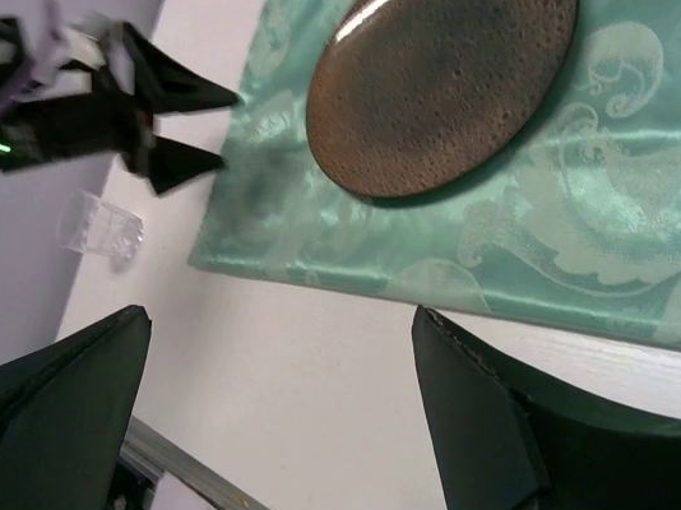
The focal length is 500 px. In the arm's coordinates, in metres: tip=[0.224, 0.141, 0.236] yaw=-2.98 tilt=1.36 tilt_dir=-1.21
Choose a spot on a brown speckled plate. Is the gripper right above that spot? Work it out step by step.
Brown speckled plate: at (446, 55)
Where the gripper would land: (538, 394)
Gap right in the image ≈ -0.022 m
Gap up in the image ≈ 0.272 m
Image right, in the arm's axes = (cos(yaw), sin(yaw)) = (cos(-2.98), sin(-2.98)) = (-0.987, -0.161)
Image up, in the arm's axes = (-sin(yaw), cos(yaw)) = (0.161, -0.987)
Move = gap right · image right + gap up · image up = -0.022 · (-0.987, -0.161) + 0.272 · (0.161, -0.987) = (0.066, -0.265) m
Goal = tip + move = (0.224, 0.141) + (0.066, -0.265) = (0.290, -0.124) m
Length of the move = √(0.066² + (-0.265)²) = 0.273 m
Lined up (within 0.02 m)? 0.273 ≥ 0.02, so no
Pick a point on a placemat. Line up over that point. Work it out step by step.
Placemat: at (579, 231)
Where the gripper would land: (538, 394)
Gap right in the image ≈ 0.042 m
Gap up in the image ≈ 0.095 m
Image right, in the arm's axes = (cos(yaw), sin(yaw)) = (cos(-2.98), sin(-2.98)) = (-0.987, -0.161)
Image up, in the arm's axes = (-sin(yaw), cos(yaw)) = (0.161, -0.987)
Move = gap right · image right + gap up · image up = 0.042 · (-0.987, -0.161) + 0.095 · (0.161, -0.987) = (-0.026, -0.101) m
Goal = tip + move = (0.224, 0.141) + (-0.026, -0.101) = (0.198, 0.040) m
Length of the move = √((-0.026)² + (-0.101)²) = 0.104 m
Lined up to begin with (within 0.02 m)? 0.104 ≥ 0.02, so no
